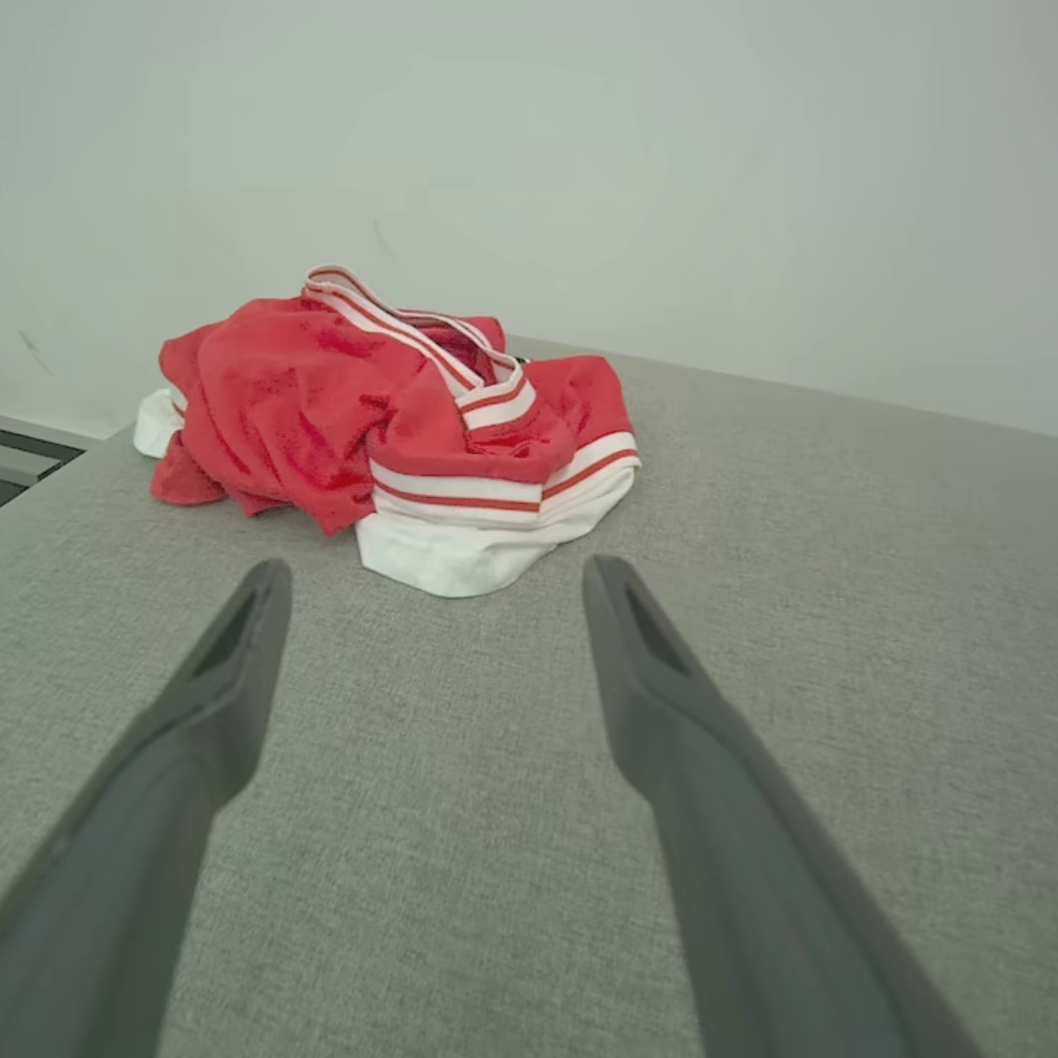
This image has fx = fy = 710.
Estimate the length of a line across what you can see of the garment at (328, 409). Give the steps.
Physical size ~ 21.8 cm
Endpoints: (162, 352), (610, 507)
Size in pixels = sqrt((610 - 162)**2 + (507 - 352)**2) = 474 px
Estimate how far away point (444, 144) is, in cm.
62.6
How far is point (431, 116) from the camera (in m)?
0.617
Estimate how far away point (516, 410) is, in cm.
30.9
